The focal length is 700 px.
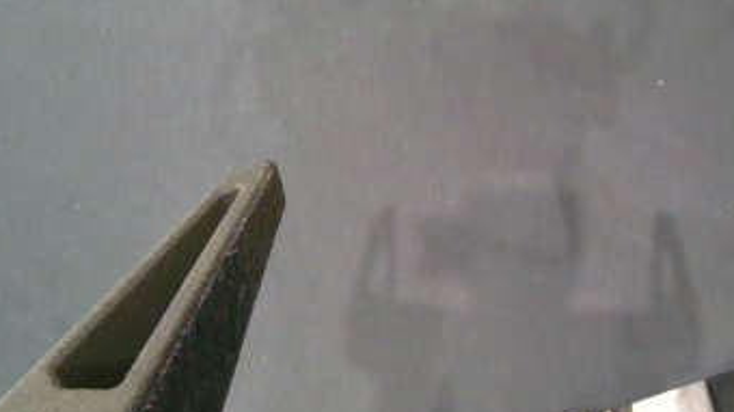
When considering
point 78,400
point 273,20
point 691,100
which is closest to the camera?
point 78,400

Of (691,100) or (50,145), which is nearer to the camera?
(691,100)

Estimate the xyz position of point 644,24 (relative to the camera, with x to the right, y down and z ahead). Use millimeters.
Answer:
(105, -69, 252)

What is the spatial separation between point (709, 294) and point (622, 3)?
117 mm

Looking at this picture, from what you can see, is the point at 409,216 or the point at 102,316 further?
the point at 409,216

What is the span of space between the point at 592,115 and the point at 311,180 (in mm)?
110

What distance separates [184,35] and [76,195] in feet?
0.242

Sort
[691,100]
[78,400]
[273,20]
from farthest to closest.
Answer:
[273,20], [691,100], [78,400]

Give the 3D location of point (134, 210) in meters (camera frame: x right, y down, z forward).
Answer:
(-0.086, 0.002, 0.287)

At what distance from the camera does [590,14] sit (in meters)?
0.255

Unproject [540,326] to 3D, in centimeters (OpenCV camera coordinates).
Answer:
(6.7, 4.7, 26.4)

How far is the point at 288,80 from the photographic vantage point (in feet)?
0.903

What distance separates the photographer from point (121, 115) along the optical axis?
0.939 ft

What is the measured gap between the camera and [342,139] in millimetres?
273

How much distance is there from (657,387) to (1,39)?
0.932 feet

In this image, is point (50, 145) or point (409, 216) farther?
point (50, 145)

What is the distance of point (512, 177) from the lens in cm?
26.3

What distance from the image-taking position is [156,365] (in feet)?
0.278

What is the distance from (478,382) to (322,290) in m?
0.070

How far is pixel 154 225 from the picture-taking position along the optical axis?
0.286m

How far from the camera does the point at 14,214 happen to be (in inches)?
11.61

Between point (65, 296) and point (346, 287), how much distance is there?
10.8 cm

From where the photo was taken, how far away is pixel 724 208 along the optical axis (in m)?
0.250
